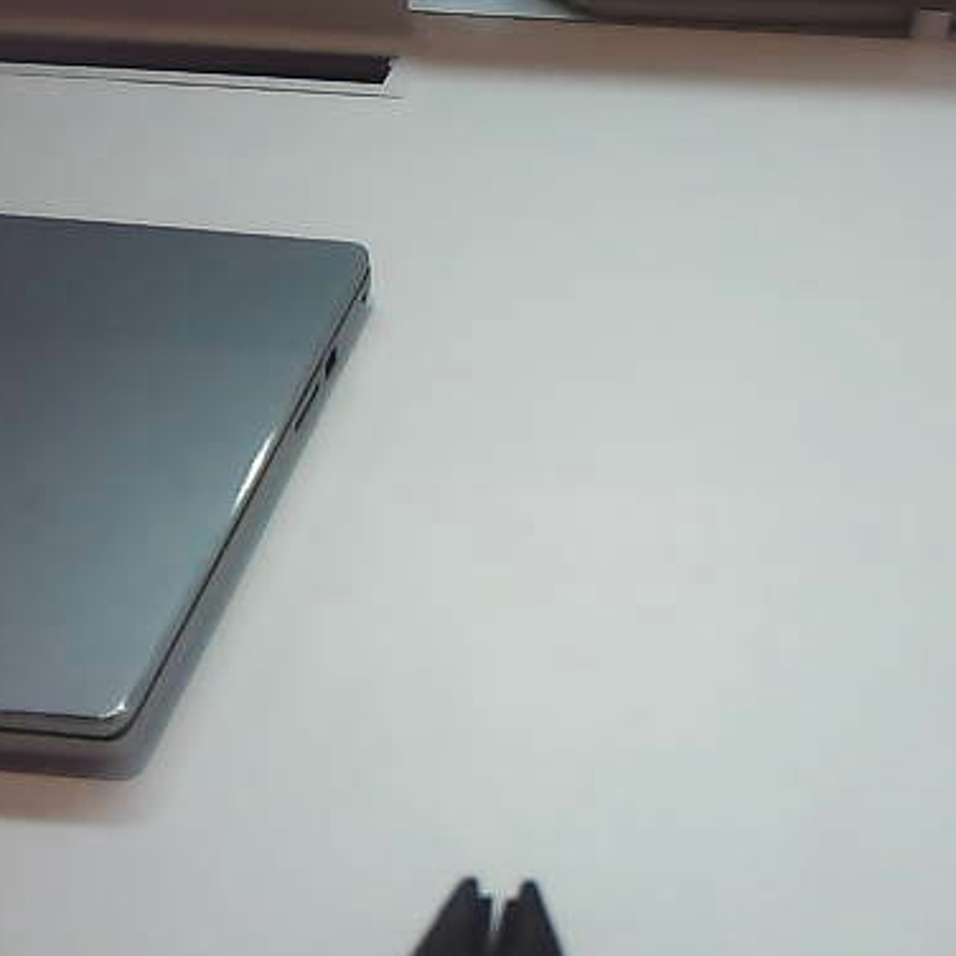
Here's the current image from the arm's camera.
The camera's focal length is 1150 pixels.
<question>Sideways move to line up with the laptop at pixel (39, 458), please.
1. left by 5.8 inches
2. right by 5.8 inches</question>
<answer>1. left by 5.8 inches</answer>
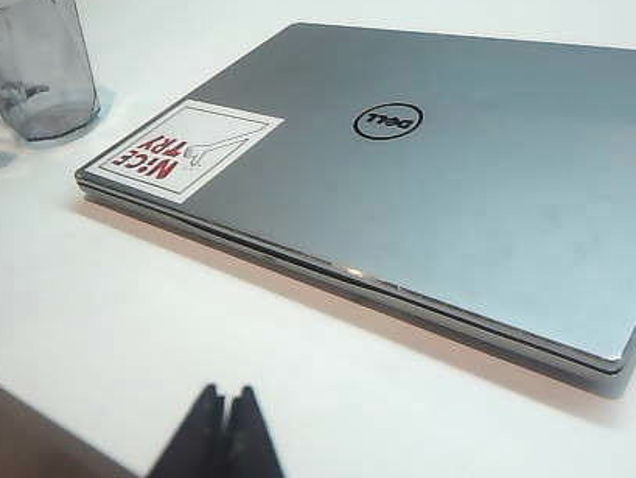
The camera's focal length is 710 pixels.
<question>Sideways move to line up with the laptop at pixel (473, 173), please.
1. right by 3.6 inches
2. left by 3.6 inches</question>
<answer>1. right by 3.6 inches</answer>
